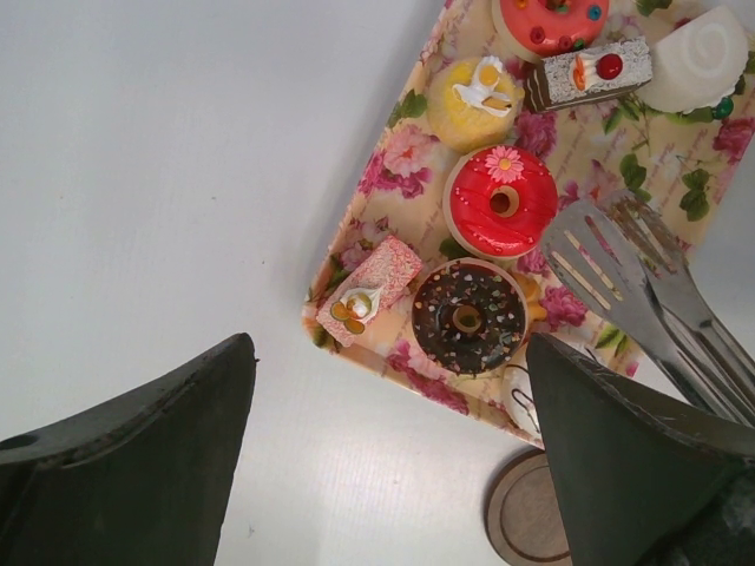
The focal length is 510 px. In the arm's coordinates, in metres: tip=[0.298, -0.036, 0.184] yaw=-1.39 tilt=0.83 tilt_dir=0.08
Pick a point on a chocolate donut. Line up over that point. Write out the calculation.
Chocolate donut: at (468, 309)
Spot straight below the gripper: (367, 305)
Error right in the picture ≈ 0.058 m
Error up in the picture ≈ -0.004 m
Picture right, in the arm's axes = (cos(yaw), sin(yaw)) = (cos(-1.39), sin(-1.39)) = (0.180, -0.984)
Picture up, in the arm's axes = (-sin(yaw), cos(yaw)) = (0.984, 0.180)
Move = error right × picture right + error up × picture up = 0.058 × (0.180, -0.984) + (-0.004) × (0.984, 0.180) = (0.007, -0.058) m
New position = tip + move = (0.298, -0.036) + (0.007, -0.058) = (0.305, -0.094) m
Length of the move = √(0.007² + (-0.058)²) = 0.058 m
Lined up already (within 0.02 m)? 0.058 ≥ 0.02, so no
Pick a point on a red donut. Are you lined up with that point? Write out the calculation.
Red donut: at (499, 195)
Spot straight below the gripper: (367, 305)
Error right in the picture ≈ 0.083 m
Error up in the picture ≈ 0.064 m
Picture right, in the arm's axes = (cos(yaw), sin(yaw)) = (cos(-1.39), sin(-1.39)) = (0.180, -0.984)
Picture up, in the arm's axes = (-sin(yaw), cos(yaw)) = (0.984, 0.180)
Move = error right × picture right + error up × picture up = 0.083 × (0.180, -0.984) + 0.064 × (0.984, 0.180) = (0.078, -0.070) m
New position = tip + move = (0.298, -0.036) + (0.078, -0.070) = (0.376, -0.106) m
Length of the move = √(0.078² + (-0.070)²) = 0.105 m
Lined up (within 0.02 m)? 0.105 ≥ 0.02, so no
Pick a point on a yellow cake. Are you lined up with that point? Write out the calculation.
Yellow cake: at (476, 94)
Spot straight below the gripper: (367, 305)
Error right in the picture ≈ 0.062 m
Error up in the picture ≈ 0.117 m
Picture right, in the arm's axes = (cos(yaw), sin(yaw)) = (cos(-1.39), sin(-1.39)) = (0.180, -0.984)
Picture up, in the arm's axes = (-sin(yaw), cos(yaw)) = (0.984, 0.180)
Move = error right × picture right + error up × picture up = 0.062 × (0.180, -0.984) + 0.117 × (0.984, 0.180) = (0.126, -0.040) m
New position = tip + move = (0.298, -0.036) + (0.126, -0.040) = (0.424, -0.076) m
Length of the move = √(0.126² + (-0.040)²) = 0.132 m
Lined up (within 0.02 m)? 0.132 ≥ 0.02, so no
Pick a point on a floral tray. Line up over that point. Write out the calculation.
Floral tray: at (611, 146)
Spot straight below the gripper: (367, 305)
Error right in the picture ≈ 0.161 m
Error up in the picture ≈ 0.097 m
Picture right, in the arm's axes = (cos(yaw), sin(yaw)) = (cos(-1.39), sin(-1.39)) = (0.180, -0.984)
Picture up, in the arm's axes = (-sin(yaw), cos(yaw)) = (0.984, 0.180)
Move = error right × picture right + error up × picture up = 0.161 × (0.180, -0.984) + 0.097 × (0.984, 0.180) = (0.124, -0.141) m
New position = tip + move = (0.298, -0.036) + (0.124, -0.141) = (0.422, -0.177) m
Length of the move = √(0.124² + (-0.141)²) = 0.188 m
Lined up already (within 0.02 m)? 0.188 ≥ 0.02, so no
